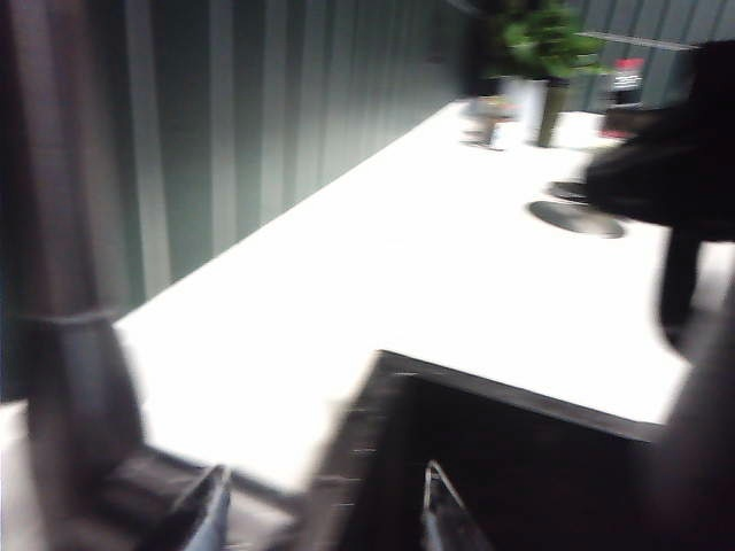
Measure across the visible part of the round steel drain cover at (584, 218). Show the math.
Actual size ≈ 14.3 cm
Endpoints: (528, 209), (621, 225)
Size in pixels = √((621 - 528)² + (225 - 209)²) = 94 px
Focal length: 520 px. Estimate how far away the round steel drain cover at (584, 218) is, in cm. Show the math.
Distance = focal length · actual size / size in pixels = 520 · 14.3 / 94 = 79.1 cm
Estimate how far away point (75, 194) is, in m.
0.129
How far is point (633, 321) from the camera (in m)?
0.520
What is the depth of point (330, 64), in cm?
49.5
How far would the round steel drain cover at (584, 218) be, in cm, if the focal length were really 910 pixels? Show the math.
Distance = focal length · actual size / size in pixels = 910 · 14.3 / 94 = 138.4 cm
